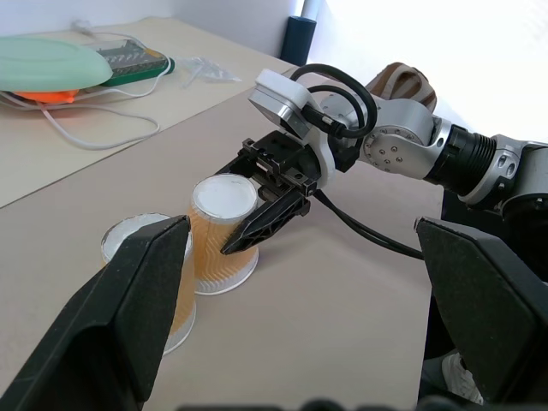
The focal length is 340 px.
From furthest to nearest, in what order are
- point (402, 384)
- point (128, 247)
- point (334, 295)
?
point (334, 295), point (402, 384), point (128, 247)

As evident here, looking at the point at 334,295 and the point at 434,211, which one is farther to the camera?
the point at 434,211

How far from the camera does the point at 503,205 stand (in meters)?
0.29

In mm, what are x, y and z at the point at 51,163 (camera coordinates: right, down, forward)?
(-240, -47, 364)

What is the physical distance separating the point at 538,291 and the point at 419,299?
0.28 metres

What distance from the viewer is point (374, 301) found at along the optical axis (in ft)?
1.02

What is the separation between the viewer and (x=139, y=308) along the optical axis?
67 mm

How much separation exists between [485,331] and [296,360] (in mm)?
204

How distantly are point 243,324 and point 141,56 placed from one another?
0.53 metres

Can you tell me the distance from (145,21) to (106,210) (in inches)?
28.59

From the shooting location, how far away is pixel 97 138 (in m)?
0.42

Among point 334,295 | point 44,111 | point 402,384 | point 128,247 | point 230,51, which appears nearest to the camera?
point 128,247

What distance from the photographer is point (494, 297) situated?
6.8cm

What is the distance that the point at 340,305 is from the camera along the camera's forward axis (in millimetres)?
300

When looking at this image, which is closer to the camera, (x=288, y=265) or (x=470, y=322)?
(x=470, y=322)

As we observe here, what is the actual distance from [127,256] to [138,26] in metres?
0.90

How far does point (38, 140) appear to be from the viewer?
0.39 metres

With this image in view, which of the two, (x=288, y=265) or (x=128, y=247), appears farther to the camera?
(x=288, y=265)

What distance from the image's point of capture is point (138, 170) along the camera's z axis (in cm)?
38.6

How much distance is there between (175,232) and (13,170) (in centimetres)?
35.1

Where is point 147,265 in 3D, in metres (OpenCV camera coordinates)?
(-0.027, 0.013, 0.071)

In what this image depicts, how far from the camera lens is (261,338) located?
260mm

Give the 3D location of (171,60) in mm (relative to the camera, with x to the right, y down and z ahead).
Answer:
(-186, -269, 618)
